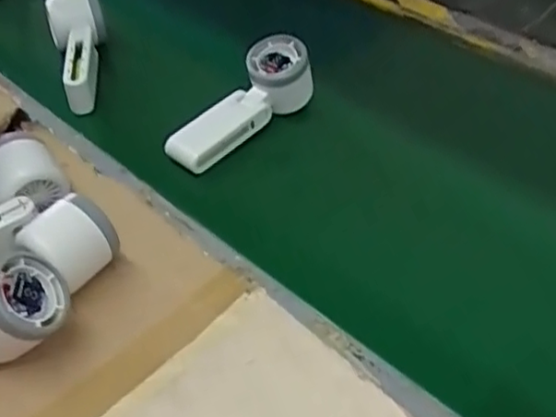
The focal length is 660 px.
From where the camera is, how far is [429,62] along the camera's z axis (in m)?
0.88

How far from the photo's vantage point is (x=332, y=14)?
3.393 ft

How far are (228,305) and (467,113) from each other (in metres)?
0.48

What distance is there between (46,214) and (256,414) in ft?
0.70

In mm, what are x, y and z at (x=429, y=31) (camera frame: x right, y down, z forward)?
(187, -218, 821)

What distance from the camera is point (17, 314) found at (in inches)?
16.20

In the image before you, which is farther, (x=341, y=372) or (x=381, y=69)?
(x=381, y=69)

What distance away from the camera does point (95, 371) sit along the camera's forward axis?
45.1cm

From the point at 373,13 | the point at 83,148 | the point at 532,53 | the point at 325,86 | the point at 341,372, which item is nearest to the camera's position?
the point at 341,372

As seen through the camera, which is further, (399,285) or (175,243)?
(399,285)

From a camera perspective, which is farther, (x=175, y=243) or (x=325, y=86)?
(x=325, y=86)

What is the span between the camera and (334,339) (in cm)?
46.0

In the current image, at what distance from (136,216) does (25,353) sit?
0.14 metres

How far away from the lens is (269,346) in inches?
17.15

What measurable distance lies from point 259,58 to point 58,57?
0.25m

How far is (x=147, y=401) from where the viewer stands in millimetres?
423

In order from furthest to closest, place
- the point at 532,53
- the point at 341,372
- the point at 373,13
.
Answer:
the point at 373,13 > the point at 532,53 > the point at 341,372

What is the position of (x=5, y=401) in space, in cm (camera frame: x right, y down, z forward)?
(-17.6, 12.5, 42.6)

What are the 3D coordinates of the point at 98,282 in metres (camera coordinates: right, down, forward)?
(-0.135, 0.056, 0.494)

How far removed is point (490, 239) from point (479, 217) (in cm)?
3.3

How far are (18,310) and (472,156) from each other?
599 mm

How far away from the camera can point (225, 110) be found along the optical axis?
2.137 feet

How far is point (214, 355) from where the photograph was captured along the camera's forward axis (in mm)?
444
